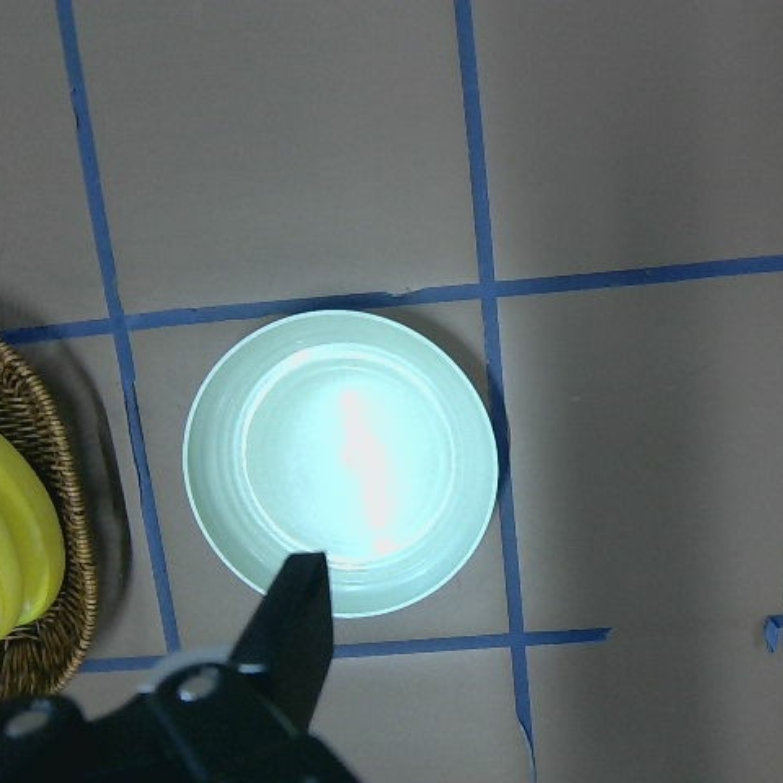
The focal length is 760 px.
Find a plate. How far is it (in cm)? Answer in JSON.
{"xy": [338, 436], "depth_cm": 48.5}
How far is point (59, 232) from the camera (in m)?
0.471
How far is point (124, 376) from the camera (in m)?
0.487
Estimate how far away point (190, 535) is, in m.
0.507
